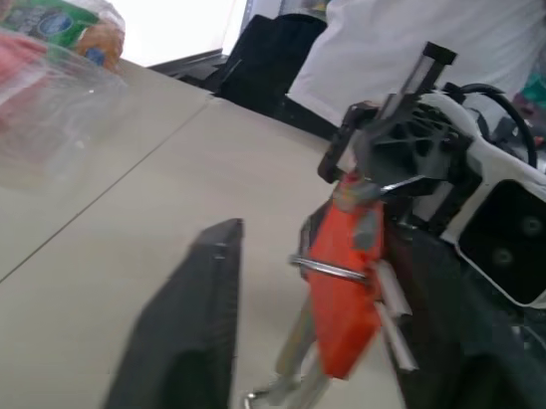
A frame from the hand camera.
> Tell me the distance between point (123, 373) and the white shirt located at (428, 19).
Roughly 27.5 in
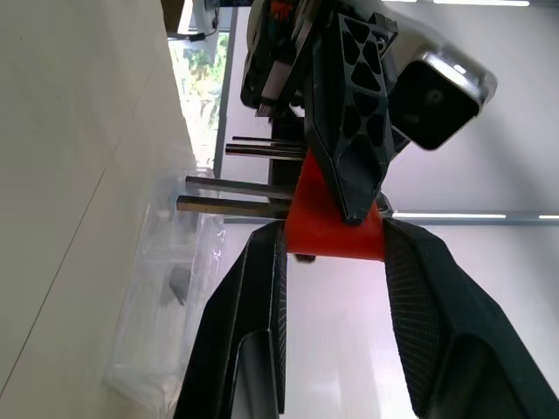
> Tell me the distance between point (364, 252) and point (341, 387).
Roughly 22.1 in
